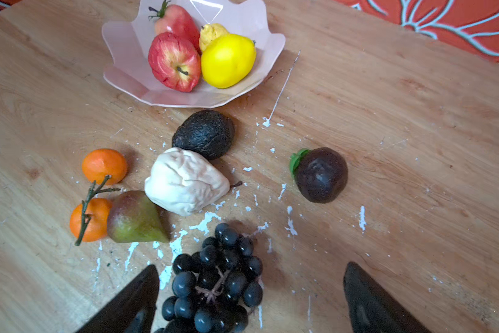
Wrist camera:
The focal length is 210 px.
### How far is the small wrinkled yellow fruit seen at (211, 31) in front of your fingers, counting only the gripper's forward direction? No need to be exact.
Around 29cm.

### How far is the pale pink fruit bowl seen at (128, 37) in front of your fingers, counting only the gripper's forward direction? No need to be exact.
Around 29cm.

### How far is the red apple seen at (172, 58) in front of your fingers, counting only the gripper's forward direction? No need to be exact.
Around 23cm.

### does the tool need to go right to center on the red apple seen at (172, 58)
Nope.

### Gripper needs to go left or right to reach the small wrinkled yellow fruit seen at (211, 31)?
Left.

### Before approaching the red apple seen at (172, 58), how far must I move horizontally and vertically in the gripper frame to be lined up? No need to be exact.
Left: 11cm and up: 8cm.

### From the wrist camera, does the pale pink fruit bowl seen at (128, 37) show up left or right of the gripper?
Left.

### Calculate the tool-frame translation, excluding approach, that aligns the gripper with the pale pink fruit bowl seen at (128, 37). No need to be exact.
Left: 19cm and up: 10cm.

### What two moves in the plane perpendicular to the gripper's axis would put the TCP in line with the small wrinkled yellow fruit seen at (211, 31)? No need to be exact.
Left: 7cm and up: 11cm.

